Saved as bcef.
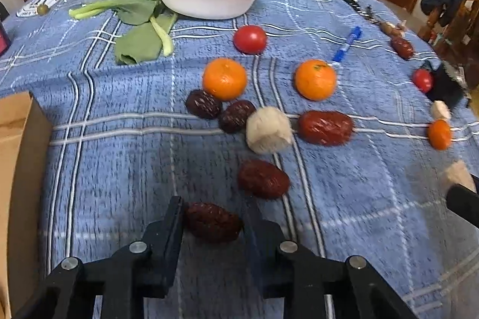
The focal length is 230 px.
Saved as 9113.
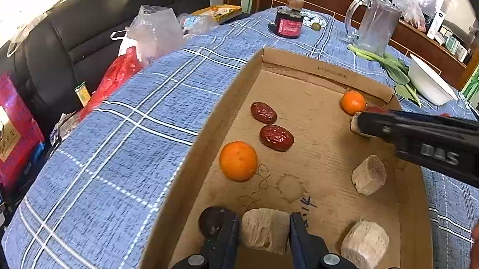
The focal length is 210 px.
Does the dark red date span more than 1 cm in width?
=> yes
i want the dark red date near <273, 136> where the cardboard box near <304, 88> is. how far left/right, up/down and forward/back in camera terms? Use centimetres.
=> 4.6 cm to the right, 7.7 cm up, 8.3 cm forward
